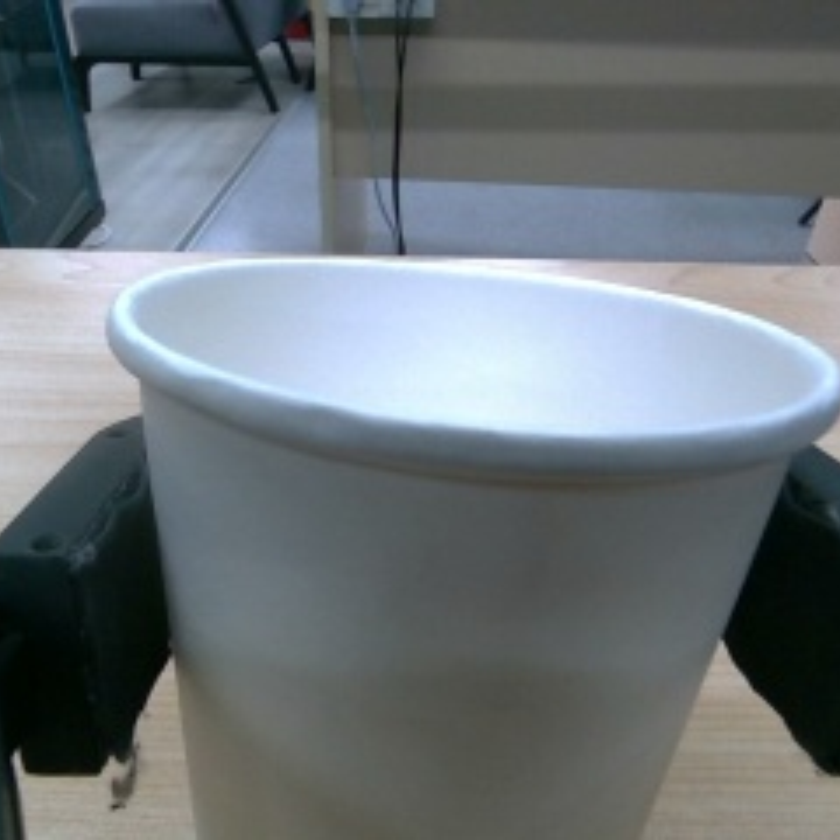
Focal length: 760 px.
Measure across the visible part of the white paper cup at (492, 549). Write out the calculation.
True size ≈ 5.4 cm
Edges: (166, 549), (754, 549)
Apparent size = 754 - 166 = 588 px
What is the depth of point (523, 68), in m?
1.238
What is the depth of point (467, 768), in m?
0.066
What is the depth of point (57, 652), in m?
0.070
